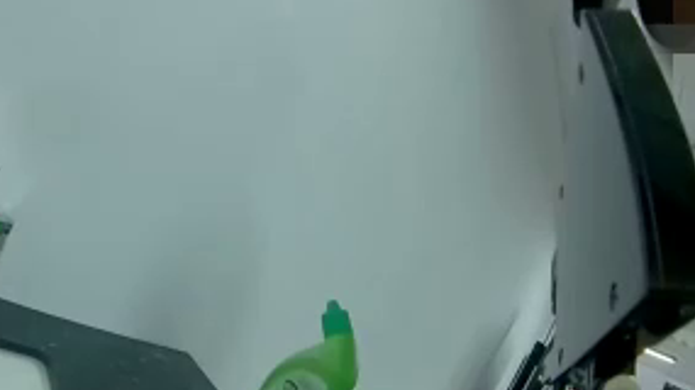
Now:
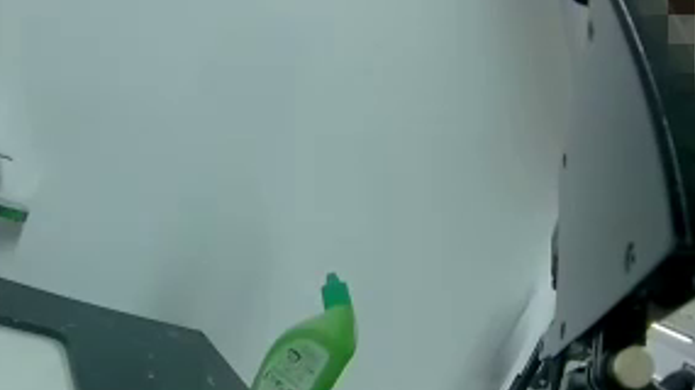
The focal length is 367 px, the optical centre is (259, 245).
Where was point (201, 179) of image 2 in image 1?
[192, 196]
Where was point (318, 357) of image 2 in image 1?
[316, 388]
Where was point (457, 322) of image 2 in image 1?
[443, 346]
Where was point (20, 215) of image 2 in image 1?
[4, 227]
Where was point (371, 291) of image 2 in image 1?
[366, 318]
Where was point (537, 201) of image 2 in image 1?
[523, 225]
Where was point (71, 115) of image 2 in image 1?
[62, 126]
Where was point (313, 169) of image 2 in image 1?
[305, 190]
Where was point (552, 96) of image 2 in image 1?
[540, 122]
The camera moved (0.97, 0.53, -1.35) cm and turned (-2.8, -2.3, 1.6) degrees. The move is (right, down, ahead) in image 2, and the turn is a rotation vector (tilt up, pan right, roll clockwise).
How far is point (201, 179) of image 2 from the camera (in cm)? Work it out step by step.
Match in image 1: (192, 196)
Lens distortion: small
Without the rotation = (192, 196) rotated by (2.8, 2.3, -1.6) degrees = (205, 180)
Shift in x = 205 − 201 = 4 px, too small to triangulate
Depth ≈ 63.3 cm
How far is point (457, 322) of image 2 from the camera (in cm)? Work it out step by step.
Match in image 1: (443, 346)
Lens distortion: too large to triangulate
Depth ≈ 154.7 cm
